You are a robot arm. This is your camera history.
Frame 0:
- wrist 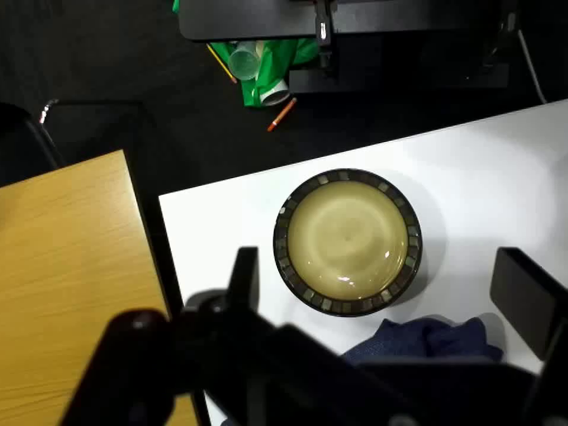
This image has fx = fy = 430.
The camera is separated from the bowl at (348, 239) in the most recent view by 633 mm.
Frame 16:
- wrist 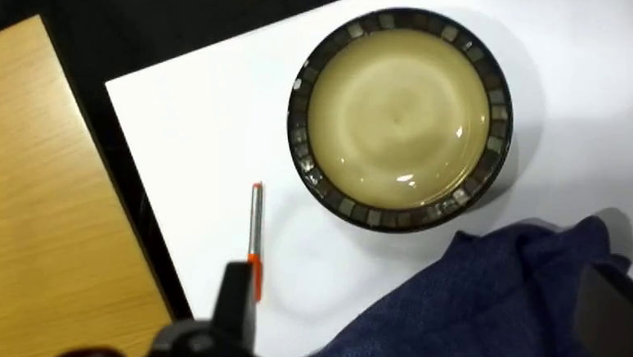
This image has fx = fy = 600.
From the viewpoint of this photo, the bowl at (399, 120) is 595 mm away.
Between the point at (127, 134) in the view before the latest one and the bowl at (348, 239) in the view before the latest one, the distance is 1162 mm.
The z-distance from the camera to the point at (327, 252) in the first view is 639 mm.
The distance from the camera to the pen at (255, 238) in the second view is 639 mm.
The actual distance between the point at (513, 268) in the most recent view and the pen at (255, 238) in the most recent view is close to 263 mm.
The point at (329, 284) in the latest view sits 644 mm from the camera.
